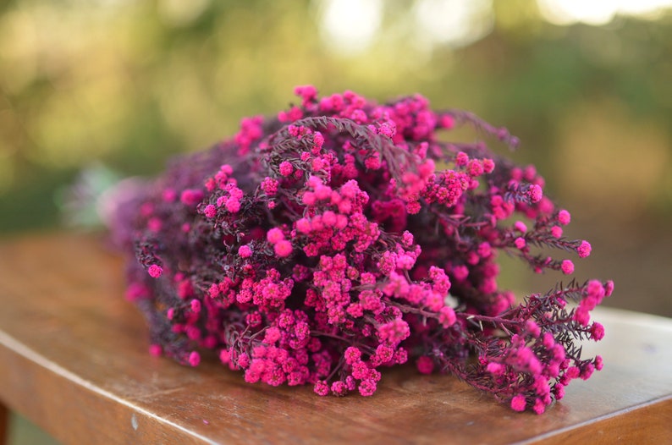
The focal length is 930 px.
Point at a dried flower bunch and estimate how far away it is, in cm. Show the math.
Pixel: (360, 255)
Edge pixels: (116, 222), (610, 289)
Apparent size = sqrt((610 - 116)^2 + (289 - 222)^2) = 499 px
True size: about 30.0 cm
Depth = focal length * true size / apparent size = 930 * 30.0 / 499 = 55.9 cm
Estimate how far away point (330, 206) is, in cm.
51.2
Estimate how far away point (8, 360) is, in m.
0.68
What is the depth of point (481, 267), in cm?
60.9
